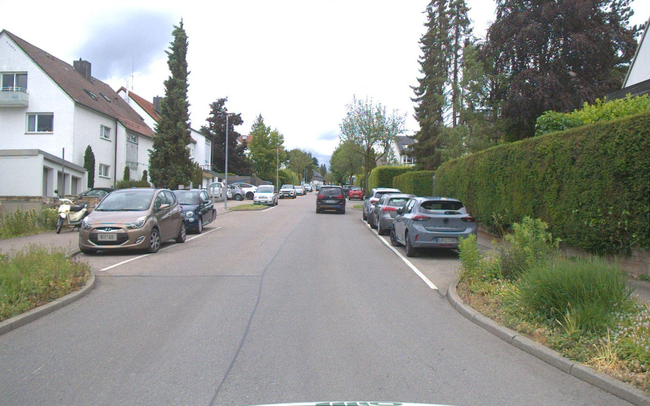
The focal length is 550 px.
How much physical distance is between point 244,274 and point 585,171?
7.04 meters

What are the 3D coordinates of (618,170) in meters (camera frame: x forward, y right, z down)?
(9.89, 5.21, -0.51)

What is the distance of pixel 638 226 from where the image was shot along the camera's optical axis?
31.2ft

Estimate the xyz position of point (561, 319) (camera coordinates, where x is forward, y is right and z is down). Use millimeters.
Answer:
(6257, 2642, 1312)

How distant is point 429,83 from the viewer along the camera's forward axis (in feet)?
142

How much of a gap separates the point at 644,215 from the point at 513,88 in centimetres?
2590

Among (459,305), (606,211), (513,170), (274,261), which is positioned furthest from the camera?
(513,170)

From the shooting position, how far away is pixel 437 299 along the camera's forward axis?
8243 mm

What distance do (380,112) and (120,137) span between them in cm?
2019

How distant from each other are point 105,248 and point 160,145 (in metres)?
28.4

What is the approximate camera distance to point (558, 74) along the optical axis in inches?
1452

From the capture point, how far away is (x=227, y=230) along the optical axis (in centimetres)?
1987

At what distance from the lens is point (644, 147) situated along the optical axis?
933 centimetres

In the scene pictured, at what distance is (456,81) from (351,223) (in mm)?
16723

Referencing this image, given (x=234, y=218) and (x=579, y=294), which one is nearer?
(x=579, y=294)

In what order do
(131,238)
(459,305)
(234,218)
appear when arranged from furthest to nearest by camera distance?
(234,218), (131,238), (459,305)

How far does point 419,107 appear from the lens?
142 feet

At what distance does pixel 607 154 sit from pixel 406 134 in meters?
33.6

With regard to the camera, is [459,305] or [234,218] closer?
[459,305]

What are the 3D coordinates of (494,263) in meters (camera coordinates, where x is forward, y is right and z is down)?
(8.89, 2.67, 0.99)

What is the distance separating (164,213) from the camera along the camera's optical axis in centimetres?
1413

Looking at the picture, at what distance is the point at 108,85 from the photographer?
51.1 metres

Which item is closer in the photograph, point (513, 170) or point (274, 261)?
point (274, 261)
